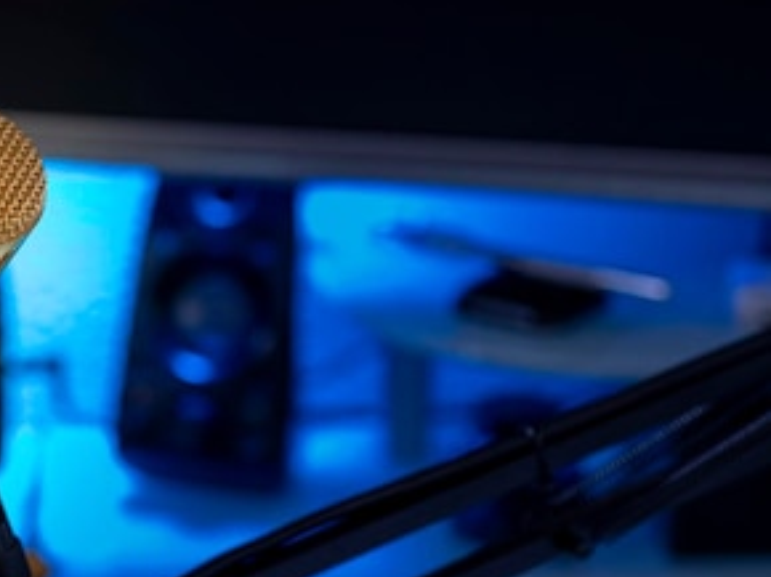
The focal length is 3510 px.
Estimate how far from the lens the studio speaker is. In metres, please. Reply in plain English.
About 1.55 m from the camera.
